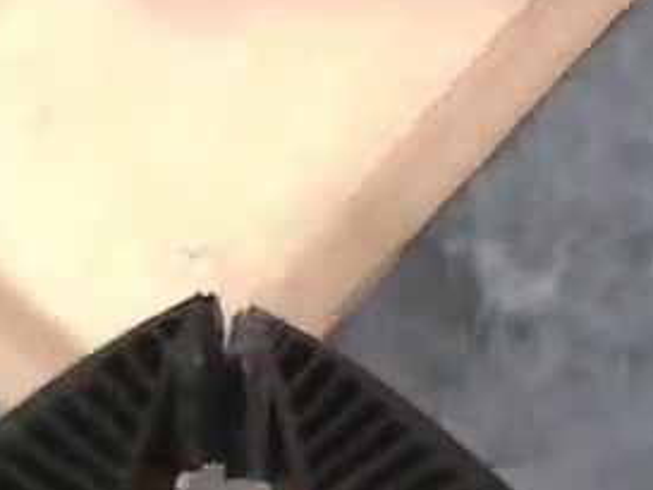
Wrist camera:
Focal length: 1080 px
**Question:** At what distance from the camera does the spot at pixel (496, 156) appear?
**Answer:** 0.177 metres.

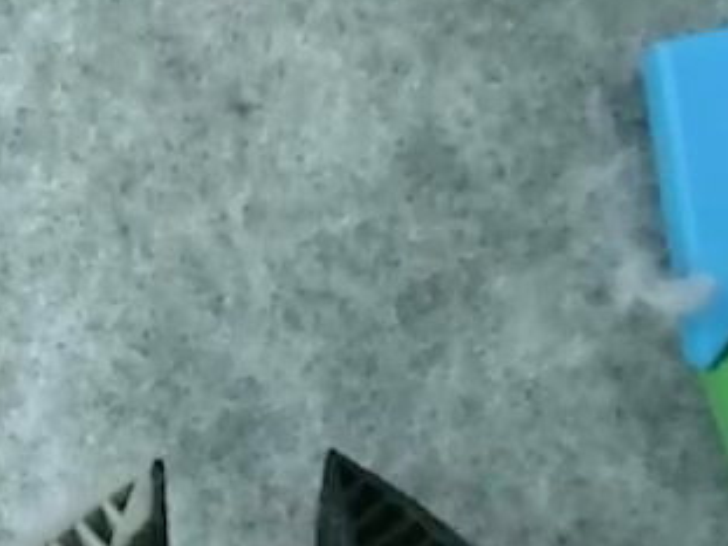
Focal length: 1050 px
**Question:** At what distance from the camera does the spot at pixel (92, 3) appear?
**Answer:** 0.122 metres.

